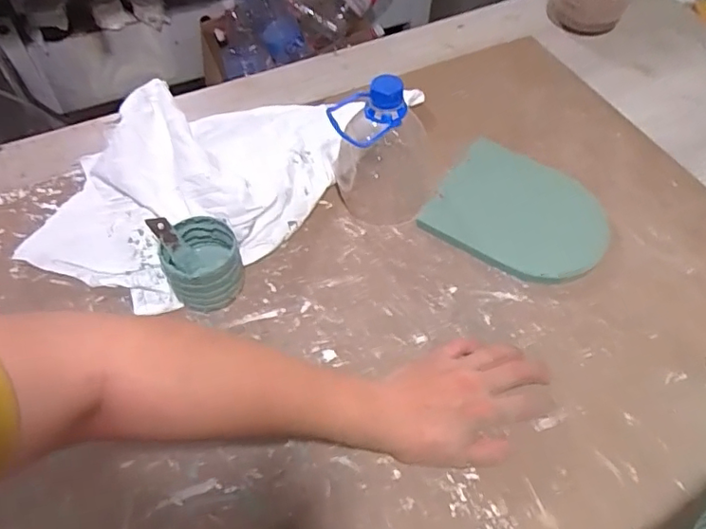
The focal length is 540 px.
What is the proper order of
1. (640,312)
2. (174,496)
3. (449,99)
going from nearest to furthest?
(174,496) → (640,312) → (449,99)

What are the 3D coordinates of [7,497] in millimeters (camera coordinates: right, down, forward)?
(-259, 174, 407)

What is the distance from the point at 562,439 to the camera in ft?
1.454

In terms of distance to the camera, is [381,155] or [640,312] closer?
[640,312]

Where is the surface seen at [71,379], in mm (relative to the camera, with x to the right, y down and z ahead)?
(-141, 58, 273)

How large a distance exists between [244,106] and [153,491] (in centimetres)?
46.1

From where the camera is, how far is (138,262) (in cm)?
52.0

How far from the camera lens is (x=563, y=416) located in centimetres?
45.4

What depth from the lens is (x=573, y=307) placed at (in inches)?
20.22

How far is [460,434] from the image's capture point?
41.2 cm

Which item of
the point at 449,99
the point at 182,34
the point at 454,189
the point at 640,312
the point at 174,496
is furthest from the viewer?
the point at 182,34

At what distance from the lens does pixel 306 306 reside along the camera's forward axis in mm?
511

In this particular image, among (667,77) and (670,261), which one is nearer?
(670,261)

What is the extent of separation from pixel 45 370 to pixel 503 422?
1.054 ft

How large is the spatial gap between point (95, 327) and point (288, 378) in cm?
12.5

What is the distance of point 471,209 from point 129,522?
1.346 ft

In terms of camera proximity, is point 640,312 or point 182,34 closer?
point 640,312

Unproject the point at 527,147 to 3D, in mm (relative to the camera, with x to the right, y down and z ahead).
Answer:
(202, -136, 632)

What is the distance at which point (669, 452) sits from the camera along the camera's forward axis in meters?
0.437

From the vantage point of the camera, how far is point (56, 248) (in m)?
0.525

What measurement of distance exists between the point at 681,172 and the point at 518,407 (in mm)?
361

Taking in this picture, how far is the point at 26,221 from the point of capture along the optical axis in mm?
572

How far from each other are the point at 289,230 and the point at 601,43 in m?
0.543
